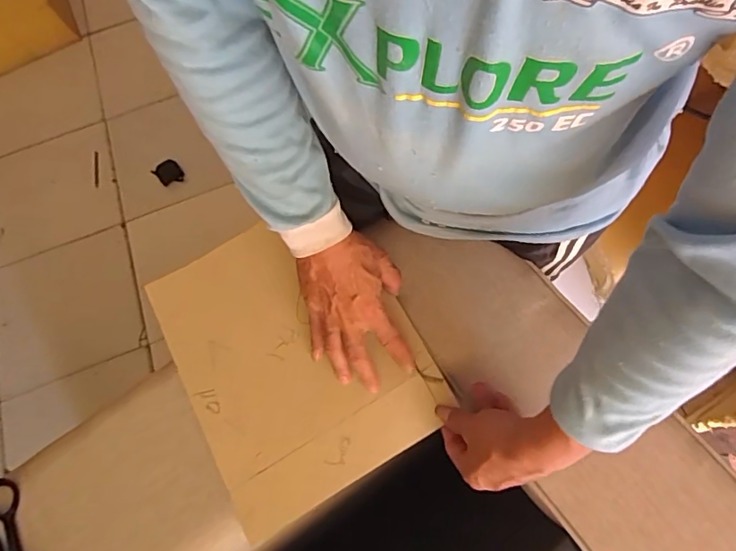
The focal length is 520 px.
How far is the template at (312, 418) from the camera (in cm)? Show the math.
Edges: (230, 240), (359, 480)
True span ≈ 31.2 cm
Span in pixels = √((359 - 230)² + (480 - 240)²) = 272 px
Depth = focal length × true span / span in pixels = 520 × 31.2 / 272 = 59.6 cm
